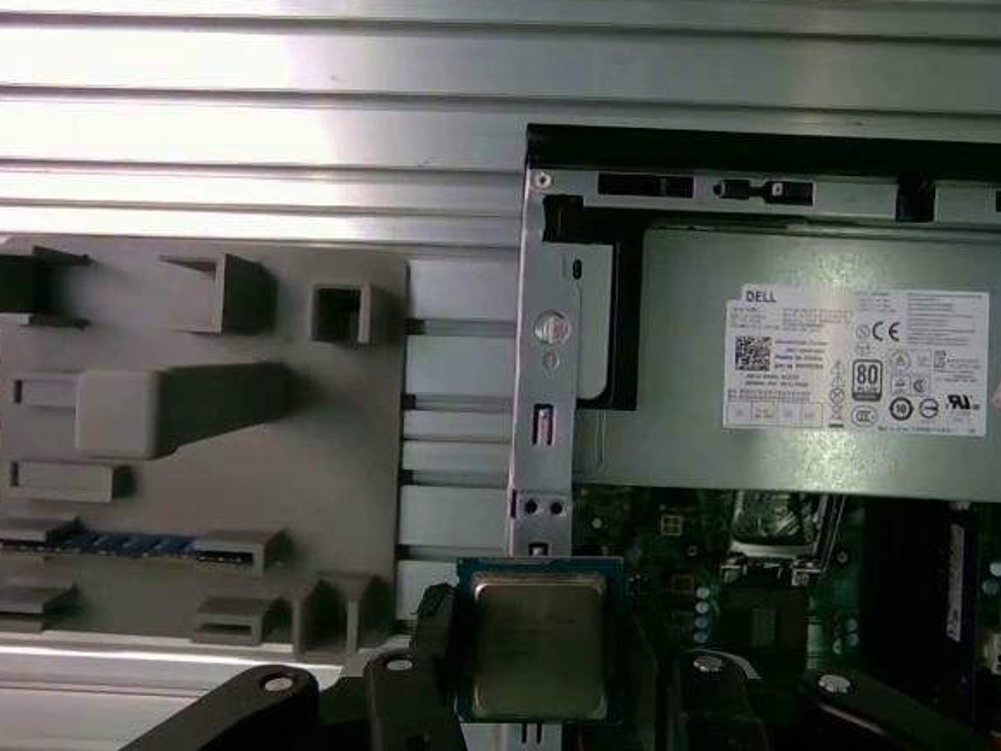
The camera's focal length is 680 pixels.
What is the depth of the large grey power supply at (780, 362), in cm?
19.6
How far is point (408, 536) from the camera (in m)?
0.361
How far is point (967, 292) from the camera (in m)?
0.200
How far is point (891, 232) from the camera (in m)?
0.200
